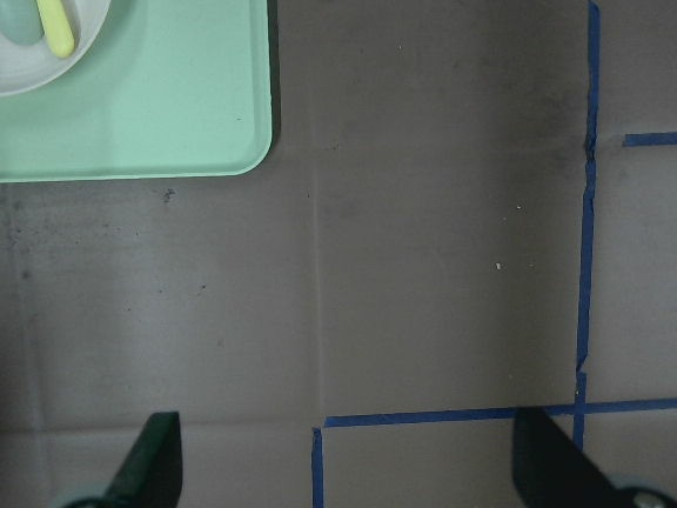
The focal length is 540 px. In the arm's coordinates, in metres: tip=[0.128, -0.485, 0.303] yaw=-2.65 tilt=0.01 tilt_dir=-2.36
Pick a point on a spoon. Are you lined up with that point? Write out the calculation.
Spoon: pixel (12, 2)
Where the gripper would land: (314, 262)
Offset right in the picture ≈ -0.233 m
Offset up in the picture ≈ 0.212 m
Picture right, in the arm's axes = (cos(yaw), sin(yaw)) = (cos(-2.65), sin(-2.65)) = (-0.882, -0.472)
Picture up, in the arm's axes = (-sin(yaw), cos(yaw)) = (0.472, -0.882)
Move = offset right × picture right + offset up × picture up = -0.233 × (-0.882, -0.472) + 0.212 × (0.472, -0.882) = (0.306, -0.077) m
New position = tip + move = (0.128, -0.485) + (0.306, -0.077) = (0.434, -0.562) m
Length of the move = √(0.306² + (-0.077)²) = 0.316 m
Lined up (within 0.02 m)? 0.316 ≥ 0.02, so no
